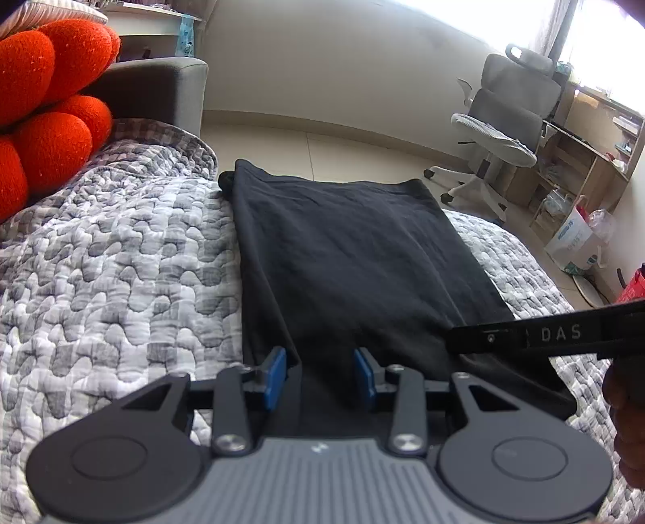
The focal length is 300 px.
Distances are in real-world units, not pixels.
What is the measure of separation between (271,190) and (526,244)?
1.75 meters

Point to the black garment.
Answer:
[347,257]

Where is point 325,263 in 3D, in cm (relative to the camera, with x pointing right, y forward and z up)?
(0.5, 23.2, 1.5)

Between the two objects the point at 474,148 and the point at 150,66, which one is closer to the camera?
the point at 150,66

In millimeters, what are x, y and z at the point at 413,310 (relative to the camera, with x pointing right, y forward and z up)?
(68, 211, -19)

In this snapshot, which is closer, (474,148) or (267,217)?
(267,217)

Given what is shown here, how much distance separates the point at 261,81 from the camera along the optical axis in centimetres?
167.0

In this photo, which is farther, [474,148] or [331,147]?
[474,148]

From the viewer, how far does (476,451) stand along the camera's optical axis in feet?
0.17

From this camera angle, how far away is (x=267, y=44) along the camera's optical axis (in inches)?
58.26

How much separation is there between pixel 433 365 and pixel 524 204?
8.324 ft

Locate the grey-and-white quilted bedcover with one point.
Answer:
(121, 257)

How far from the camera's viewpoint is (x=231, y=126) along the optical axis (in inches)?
70.54

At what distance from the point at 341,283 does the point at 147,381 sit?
146 millimetres

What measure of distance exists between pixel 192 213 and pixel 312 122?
6.445ft

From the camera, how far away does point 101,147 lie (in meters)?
0.36

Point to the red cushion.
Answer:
(44, 120)

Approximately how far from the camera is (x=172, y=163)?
438mm

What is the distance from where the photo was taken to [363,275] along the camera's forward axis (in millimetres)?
230

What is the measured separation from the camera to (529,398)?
17.0cm
